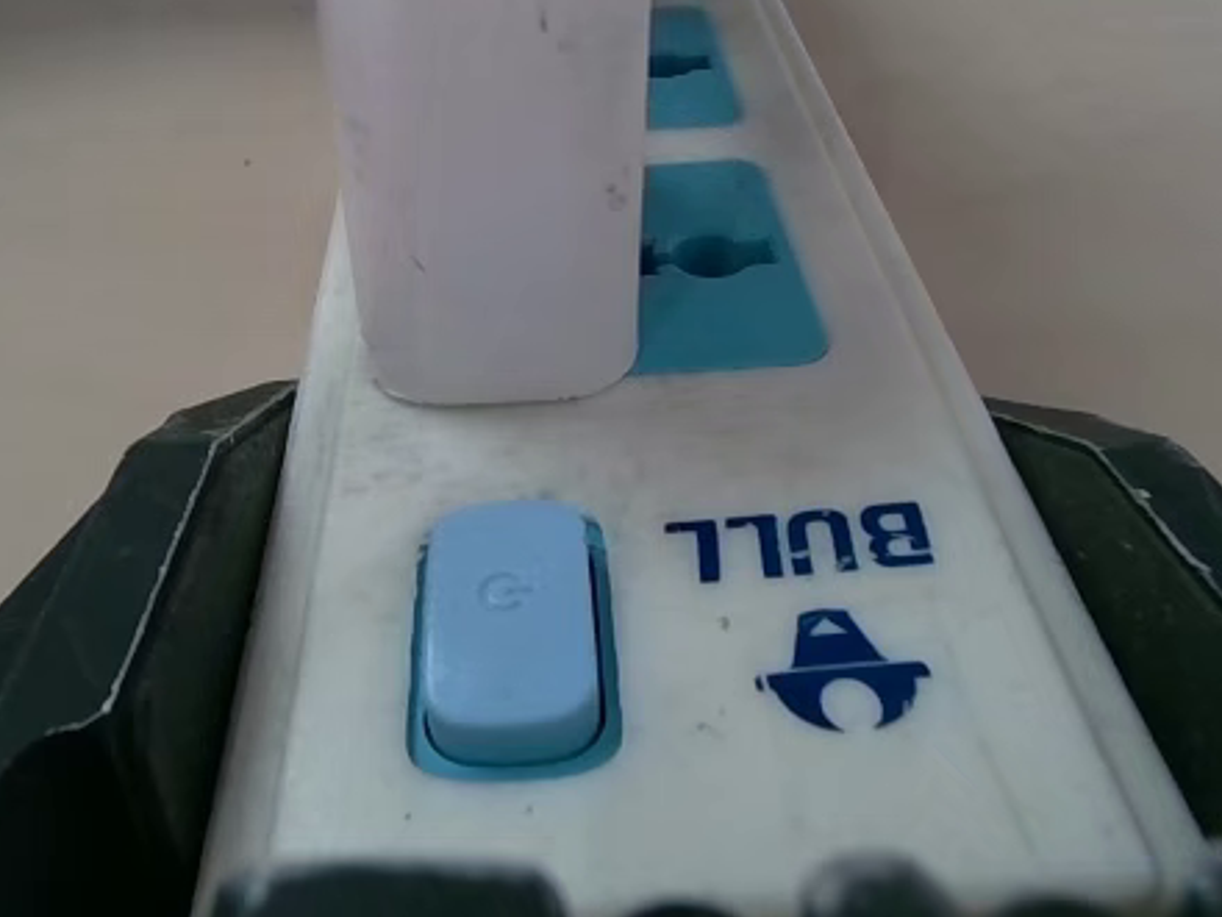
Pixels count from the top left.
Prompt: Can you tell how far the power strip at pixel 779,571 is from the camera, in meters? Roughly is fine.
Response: The power strip at pixel 779,571 lies at roughly 0.07 m from the camera.

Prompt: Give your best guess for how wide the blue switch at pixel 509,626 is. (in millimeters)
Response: A grasp on the blue switch at pixel 509,626 requires a jaw opening of about 11 mm.

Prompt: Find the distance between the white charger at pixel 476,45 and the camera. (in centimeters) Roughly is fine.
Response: The white charger at pixel 476,45 lies at roughly 7 cm from the camera.

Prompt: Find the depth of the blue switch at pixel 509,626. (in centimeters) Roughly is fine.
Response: The blue switch at pixel 509,626 appears at a camera distance of 7 cm.

